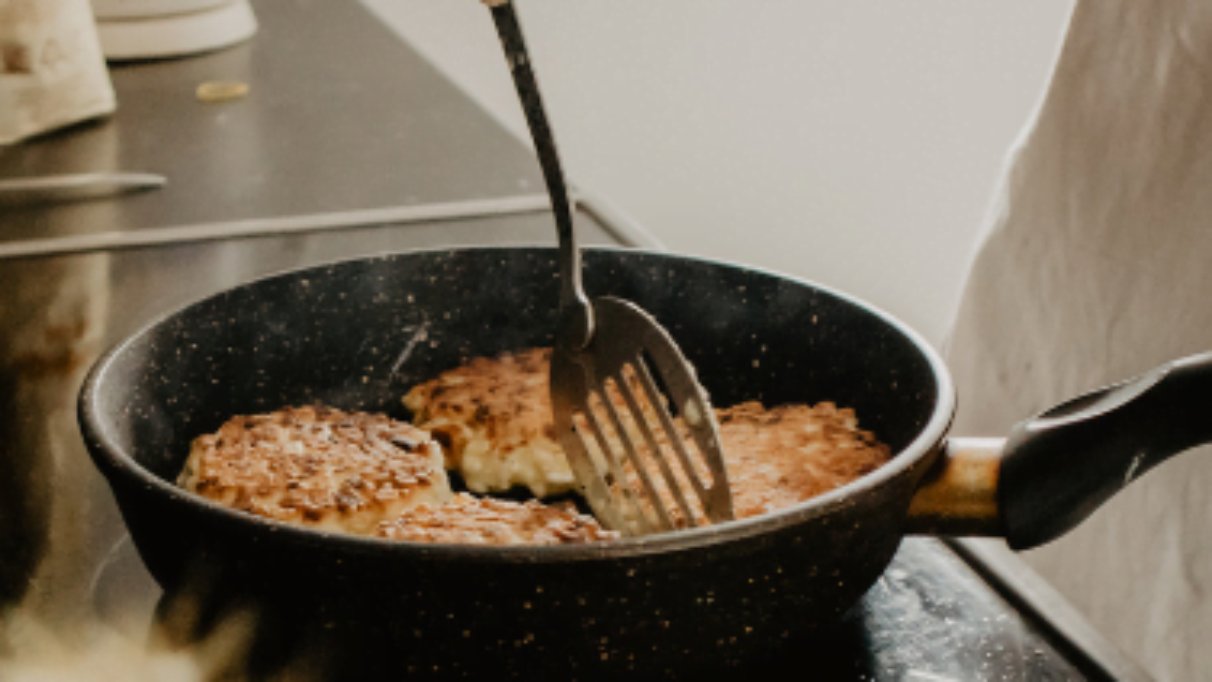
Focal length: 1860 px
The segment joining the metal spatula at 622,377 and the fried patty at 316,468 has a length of 110 millimeters.
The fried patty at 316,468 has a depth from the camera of 627 millimeters.
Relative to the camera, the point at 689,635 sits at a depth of 493 millimeters.
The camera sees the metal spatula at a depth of 652 millimeters.
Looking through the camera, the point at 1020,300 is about 918 millimeters away.
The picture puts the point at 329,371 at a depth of 716 millimeters.
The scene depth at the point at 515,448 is 677 millimeters.
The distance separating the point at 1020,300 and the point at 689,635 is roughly 481 millimeters.
